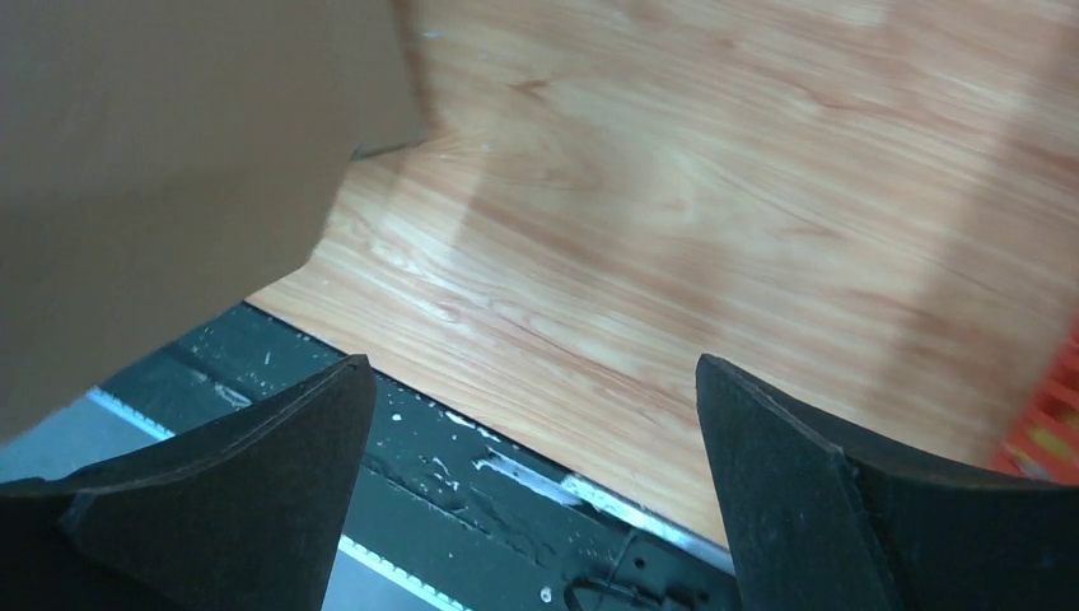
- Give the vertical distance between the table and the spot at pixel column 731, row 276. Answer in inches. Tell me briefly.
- The spot at pixel column 731, row 276 is 0.0 inches above the table.
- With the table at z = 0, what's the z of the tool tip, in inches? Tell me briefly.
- To bring its tips level with the table, the hand must descend 7.1 inches.
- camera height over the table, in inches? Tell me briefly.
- The camera is 12.7 inches above the table.
